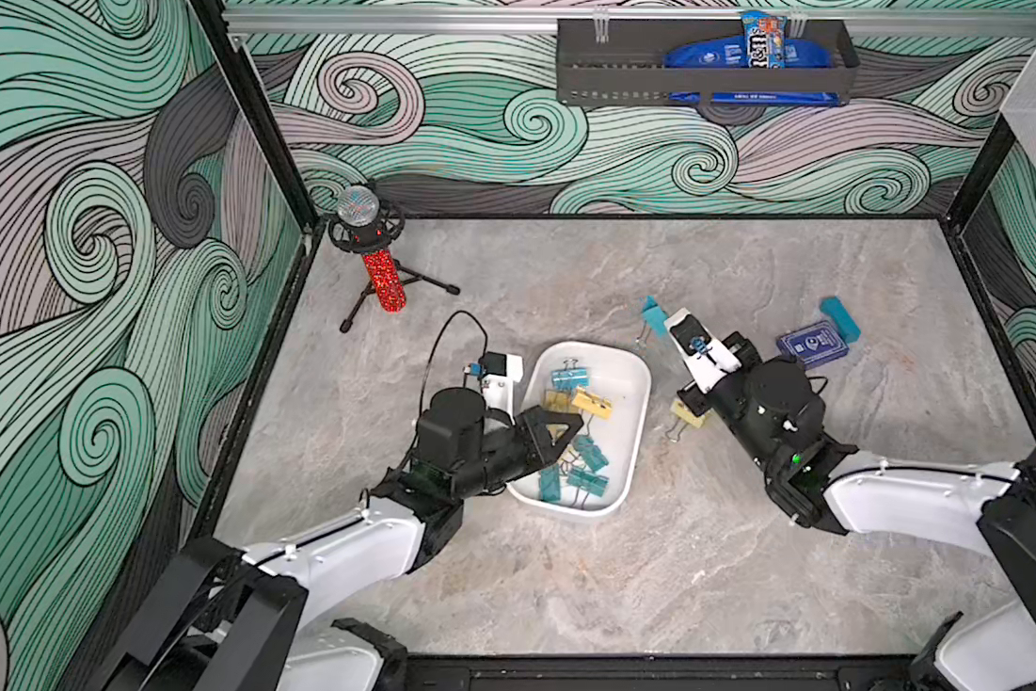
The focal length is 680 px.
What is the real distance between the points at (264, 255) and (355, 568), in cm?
74.1
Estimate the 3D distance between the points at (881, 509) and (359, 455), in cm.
67.1
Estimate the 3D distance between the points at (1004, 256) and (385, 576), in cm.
106.4
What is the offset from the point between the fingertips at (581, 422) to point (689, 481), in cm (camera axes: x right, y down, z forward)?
14.3, 9.5, 7.2
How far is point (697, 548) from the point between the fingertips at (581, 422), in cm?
21.9
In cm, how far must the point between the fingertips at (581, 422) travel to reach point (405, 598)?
29.6
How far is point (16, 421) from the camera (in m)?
0.655
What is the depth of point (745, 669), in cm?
78.2
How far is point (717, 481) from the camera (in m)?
0.919
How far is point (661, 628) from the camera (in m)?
0.804
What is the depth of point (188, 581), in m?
0.447
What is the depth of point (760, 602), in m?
0.820
